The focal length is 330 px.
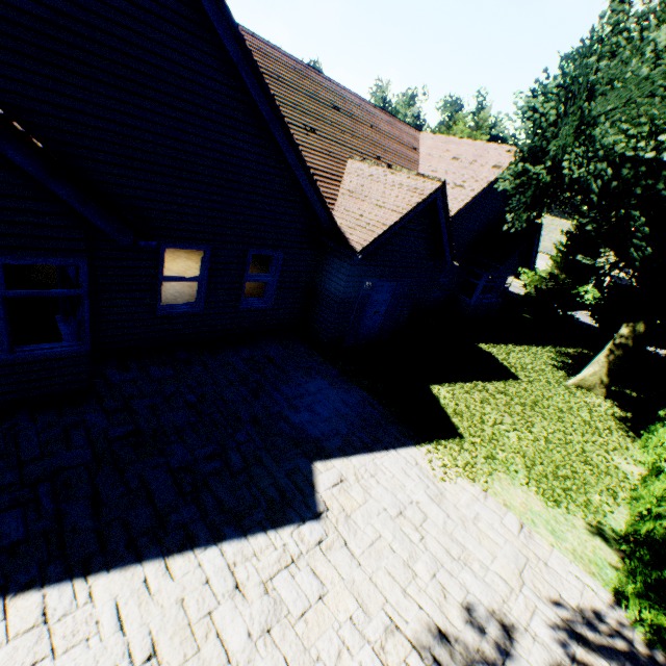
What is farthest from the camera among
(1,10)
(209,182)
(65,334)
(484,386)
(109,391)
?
(484,386)

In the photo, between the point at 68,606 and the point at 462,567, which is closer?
the point at 68,606

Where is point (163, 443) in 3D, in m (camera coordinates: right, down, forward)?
(-2.83, 1.86, 5.57)

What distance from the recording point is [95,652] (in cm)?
324

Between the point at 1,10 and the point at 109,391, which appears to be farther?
the point at 109,391

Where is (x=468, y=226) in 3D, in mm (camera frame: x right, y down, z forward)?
(6098, -4790, 14953)

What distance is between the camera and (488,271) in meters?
16.1

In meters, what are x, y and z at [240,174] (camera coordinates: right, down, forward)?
(-1.96, -3.38, 7.09)

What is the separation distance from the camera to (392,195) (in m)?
9.24

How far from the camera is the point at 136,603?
3660mm

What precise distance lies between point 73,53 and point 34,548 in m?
6.50

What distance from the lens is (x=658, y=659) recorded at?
467 centimetres

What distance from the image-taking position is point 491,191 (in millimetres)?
14820

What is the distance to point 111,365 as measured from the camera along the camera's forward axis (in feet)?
22.7

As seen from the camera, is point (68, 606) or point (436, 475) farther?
point (436, 475)

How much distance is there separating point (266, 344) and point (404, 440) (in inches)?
177

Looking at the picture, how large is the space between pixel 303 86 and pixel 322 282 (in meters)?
6.85

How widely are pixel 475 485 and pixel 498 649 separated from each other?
110 inches

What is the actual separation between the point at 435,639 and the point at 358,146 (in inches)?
521

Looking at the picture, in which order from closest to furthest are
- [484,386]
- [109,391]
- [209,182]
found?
[109,391] → [209,182] → [484,386]

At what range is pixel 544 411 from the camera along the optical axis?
10352 mm

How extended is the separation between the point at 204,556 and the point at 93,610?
1158 mm

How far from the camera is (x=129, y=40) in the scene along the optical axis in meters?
5.02
